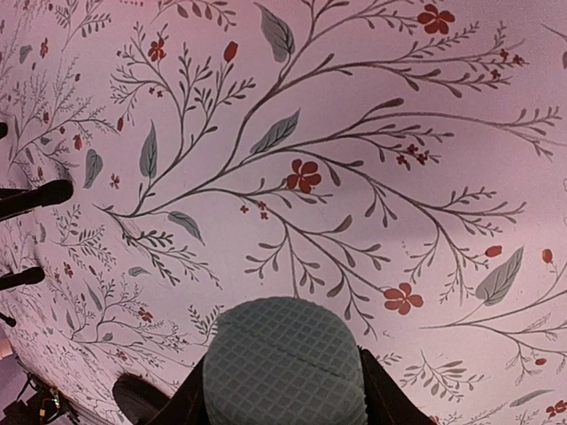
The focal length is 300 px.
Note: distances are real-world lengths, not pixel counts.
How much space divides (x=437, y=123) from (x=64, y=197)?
0.245 meters

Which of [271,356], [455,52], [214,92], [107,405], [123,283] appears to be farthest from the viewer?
[107,405]

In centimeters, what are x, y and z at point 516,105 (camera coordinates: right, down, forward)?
(9.6, -4.3, 9.4)

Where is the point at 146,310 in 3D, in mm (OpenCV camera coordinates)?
(-103, 74, 201)

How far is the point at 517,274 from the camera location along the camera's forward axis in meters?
0.111

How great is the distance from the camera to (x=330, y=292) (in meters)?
0.146

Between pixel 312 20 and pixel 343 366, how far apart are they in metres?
0.128

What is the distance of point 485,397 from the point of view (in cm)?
13.3

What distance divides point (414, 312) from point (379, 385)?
8.3cm

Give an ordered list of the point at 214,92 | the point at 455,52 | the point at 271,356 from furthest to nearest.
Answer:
the point at 214,92 > the point at 455,52 > the point at 271,356

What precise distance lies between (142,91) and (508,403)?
0.968 ft

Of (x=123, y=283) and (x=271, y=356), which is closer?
(x=271, y=356)

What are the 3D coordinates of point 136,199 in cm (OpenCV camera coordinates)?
(-9.1, -0.7, 17.2)

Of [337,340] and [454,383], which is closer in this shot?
[337,340]

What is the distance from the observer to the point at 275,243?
0.485 feet

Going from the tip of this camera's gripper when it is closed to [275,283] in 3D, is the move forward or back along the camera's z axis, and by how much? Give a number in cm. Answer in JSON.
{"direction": "forward", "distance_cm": 6.1}

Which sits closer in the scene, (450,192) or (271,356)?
(271,356)

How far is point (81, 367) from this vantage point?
30.2 cm

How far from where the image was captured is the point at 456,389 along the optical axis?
0.138 meters

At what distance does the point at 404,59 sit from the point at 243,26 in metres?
0.074

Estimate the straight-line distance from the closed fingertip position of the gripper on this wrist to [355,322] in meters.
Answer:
0.064

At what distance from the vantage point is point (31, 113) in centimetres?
19.5

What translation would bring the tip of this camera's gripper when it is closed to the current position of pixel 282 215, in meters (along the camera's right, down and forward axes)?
(-0.003, -0.050, 0.049)

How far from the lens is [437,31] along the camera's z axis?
0.318ft

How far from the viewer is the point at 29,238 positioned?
0.823 ft

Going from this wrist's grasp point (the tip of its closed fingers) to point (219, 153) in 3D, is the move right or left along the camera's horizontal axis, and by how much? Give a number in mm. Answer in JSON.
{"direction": "left", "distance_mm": 33}

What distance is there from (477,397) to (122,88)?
286 millimetres
